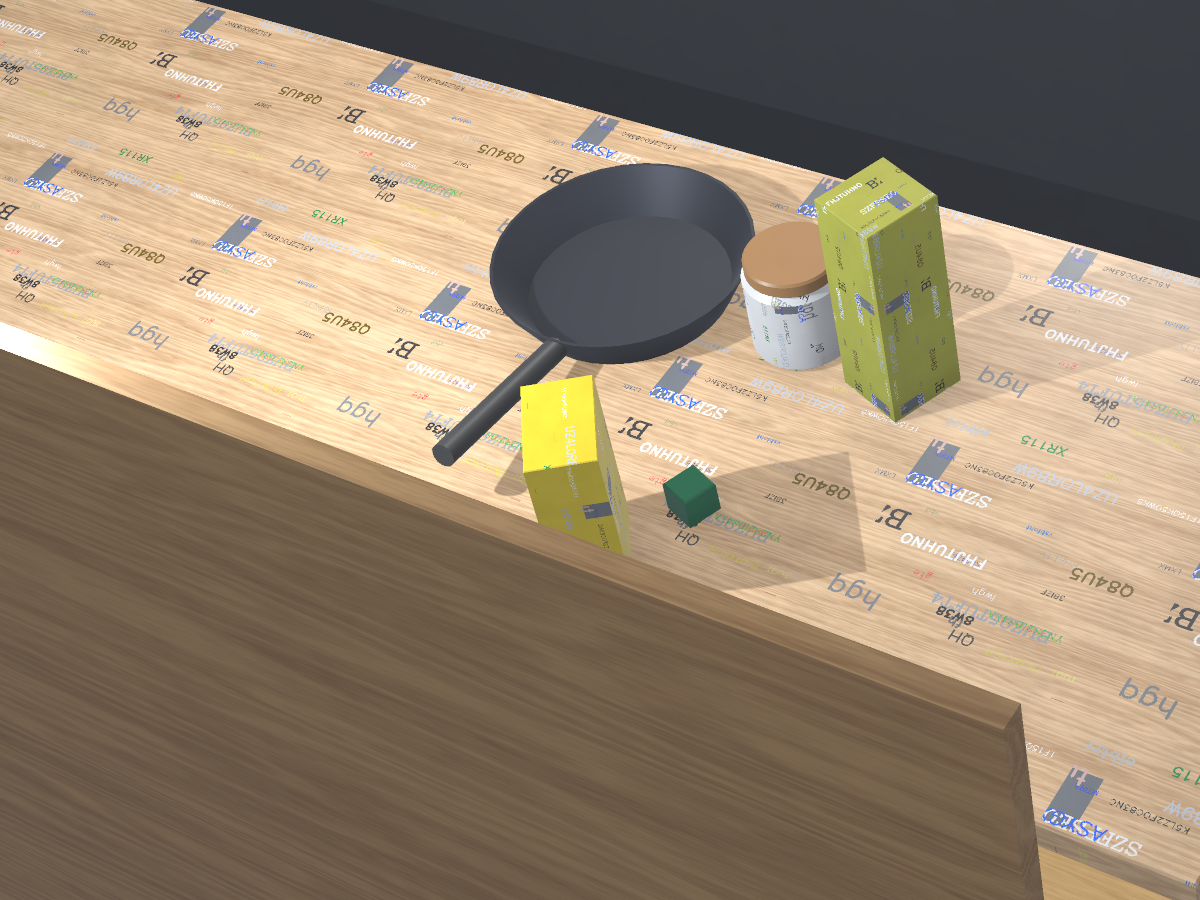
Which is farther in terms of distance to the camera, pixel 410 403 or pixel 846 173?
pixel 846 173

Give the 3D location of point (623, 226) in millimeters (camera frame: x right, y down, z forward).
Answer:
(22, -206, 2472)

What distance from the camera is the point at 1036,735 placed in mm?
1994

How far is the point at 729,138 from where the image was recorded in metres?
2.917

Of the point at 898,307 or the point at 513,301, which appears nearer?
the point at 898,307

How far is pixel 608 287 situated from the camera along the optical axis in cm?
241.8

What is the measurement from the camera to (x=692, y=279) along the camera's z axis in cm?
240.4

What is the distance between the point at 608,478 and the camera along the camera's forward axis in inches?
83.02

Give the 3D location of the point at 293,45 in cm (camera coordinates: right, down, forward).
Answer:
(-31.6, -41.7, 277.1)

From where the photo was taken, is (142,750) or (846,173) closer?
(142,750)

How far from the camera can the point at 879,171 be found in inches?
84.50

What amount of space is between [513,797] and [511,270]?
0.707 metres

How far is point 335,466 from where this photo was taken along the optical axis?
166.7cm

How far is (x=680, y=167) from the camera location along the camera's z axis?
2451 millimetres

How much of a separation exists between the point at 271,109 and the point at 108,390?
3.256 ft

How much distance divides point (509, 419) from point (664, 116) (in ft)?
2.383

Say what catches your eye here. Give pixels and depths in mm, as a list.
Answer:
- pan (611,274): 2429 mm
- jar (789,297): 2242 mm

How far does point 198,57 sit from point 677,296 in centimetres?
68.2
